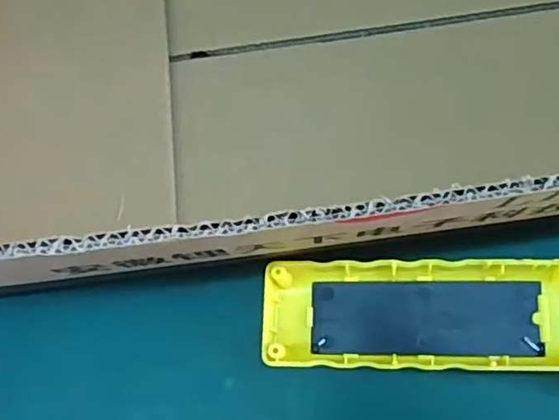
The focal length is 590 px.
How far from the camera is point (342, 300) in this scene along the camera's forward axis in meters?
0.240

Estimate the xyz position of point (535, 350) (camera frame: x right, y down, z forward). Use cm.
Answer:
(10.1, 5.6, 22.2)

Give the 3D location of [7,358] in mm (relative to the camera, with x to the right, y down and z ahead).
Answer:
(-118, 67, 254)

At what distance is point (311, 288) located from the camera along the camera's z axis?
9.68 inches

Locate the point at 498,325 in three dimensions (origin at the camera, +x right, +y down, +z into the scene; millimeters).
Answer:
(89, 47, 228)

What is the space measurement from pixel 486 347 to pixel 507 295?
0.024 meters

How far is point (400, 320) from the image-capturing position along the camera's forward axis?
0.234 meters

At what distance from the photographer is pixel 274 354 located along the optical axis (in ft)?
0.730

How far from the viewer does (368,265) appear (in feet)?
0.762

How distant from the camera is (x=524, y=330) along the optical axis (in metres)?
0.225

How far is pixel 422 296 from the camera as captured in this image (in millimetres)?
236

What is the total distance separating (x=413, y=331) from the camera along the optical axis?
0.760 ft

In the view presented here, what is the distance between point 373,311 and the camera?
23.7cm
